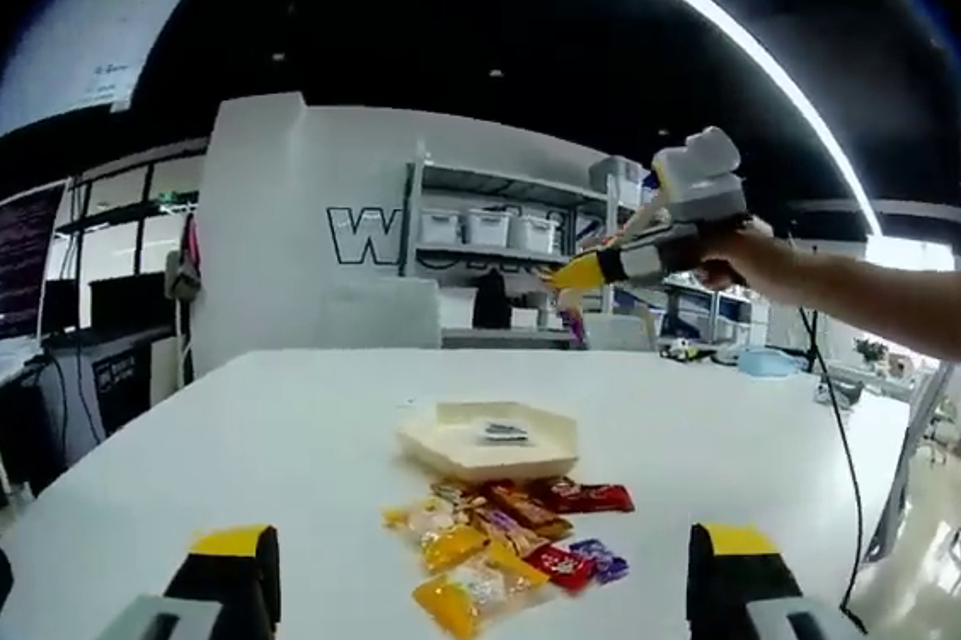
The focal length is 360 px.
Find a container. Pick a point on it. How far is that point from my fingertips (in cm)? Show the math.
Where the fingertips would meet: at (473, 512), depth ≈ 12.4 cm
Container: at (486, 227), depth ≈ 226.6 cm
Ahead = object depth - fingertip depth = 226.6 - 12.4 = 214.2 cm
Right of the fingertips ≈ 3.9 cm
Down from the fingertips ≈ -102.5 cm
Straight-line distance = √(ahead² + right² + down²) = √(214.2² + 3.9² + (-102.5)²) = 237.5 cm
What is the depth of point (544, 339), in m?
2.757
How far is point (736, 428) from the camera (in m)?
0.532
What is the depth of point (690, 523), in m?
0.272
